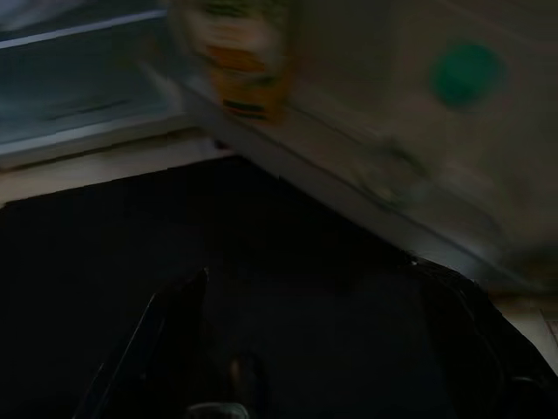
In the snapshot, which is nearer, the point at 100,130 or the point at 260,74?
the point at 260,74

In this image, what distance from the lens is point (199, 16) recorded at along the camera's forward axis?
0.792 ft

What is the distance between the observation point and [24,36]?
411mm

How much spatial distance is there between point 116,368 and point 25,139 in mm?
624

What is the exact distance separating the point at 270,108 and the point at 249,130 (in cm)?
5.1

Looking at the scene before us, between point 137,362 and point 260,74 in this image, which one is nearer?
point 137,362

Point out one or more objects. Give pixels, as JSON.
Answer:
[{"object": "green-capped bottle", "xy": [467, 74]}]

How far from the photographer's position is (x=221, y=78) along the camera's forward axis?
288 millimetres

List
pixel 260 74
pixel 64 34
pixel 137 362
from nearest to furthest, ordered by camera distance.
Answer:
pixel 137 362 → pixel 260 74 → pixel 64 34

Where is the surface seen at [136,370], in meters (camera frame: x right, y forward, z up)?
(-0.027, 0.067, -0.031)

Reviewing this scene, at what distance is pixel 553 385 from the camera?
6.3 centimetres

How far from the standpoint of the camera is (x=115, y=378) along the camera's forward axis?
0.214ft

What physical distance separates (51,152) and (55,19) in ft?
0.778

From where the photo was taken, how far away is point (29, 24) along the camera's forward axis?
406mm

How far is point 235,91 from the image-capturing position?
295 mm

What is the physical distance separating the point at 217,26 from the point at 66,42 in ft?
0.925

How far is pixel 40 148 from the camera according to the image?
0.560 m

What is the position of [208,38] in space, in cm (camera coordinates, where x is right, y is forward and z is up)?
(-5.0, 25.4, 12.1)
